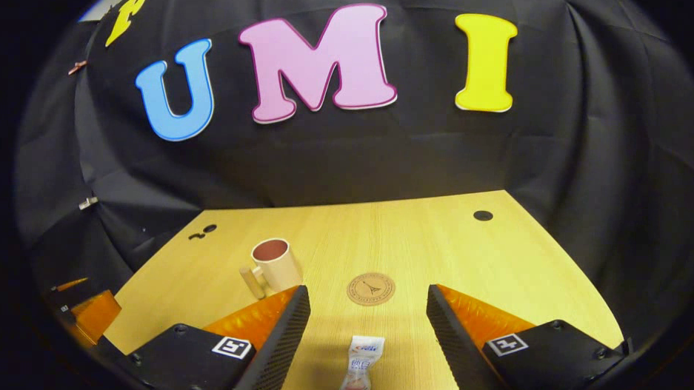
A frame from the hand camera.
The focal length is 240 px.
> For the point at column 281, row 282 and the point at column 529, row 169, which is farther from the camera?
Options: the point at column 281, row 282 | the point at column 529, row 169
the point at column 529, row 169
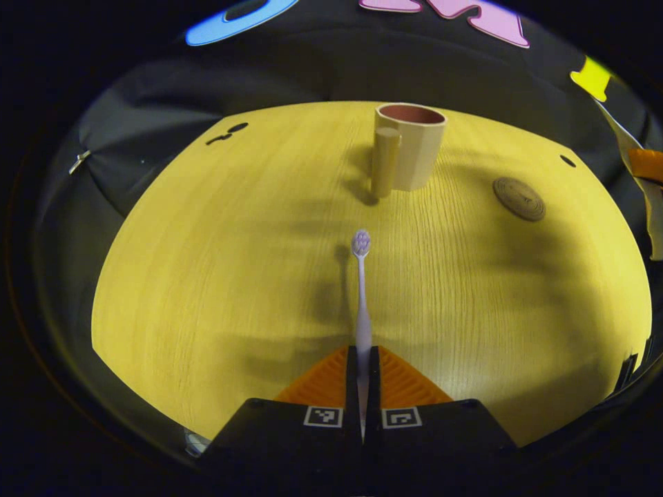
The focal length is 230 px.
> For the point at column 412, row 353 and the point at column 318, row 366, which is farther from the camera?
Options: the point at column 318, row 366 | the point at column 412, row 353
the point at column 412, row 353
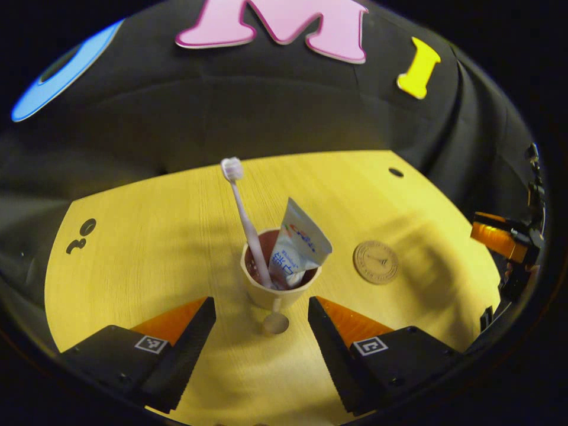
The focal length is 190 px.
> For the point at column 239, row 132 and the point at column 177, row 275, which is farther from the camera?
Options: the point at column 239, row 132 | the point at column 177, row 275
the point at column 239, row 132
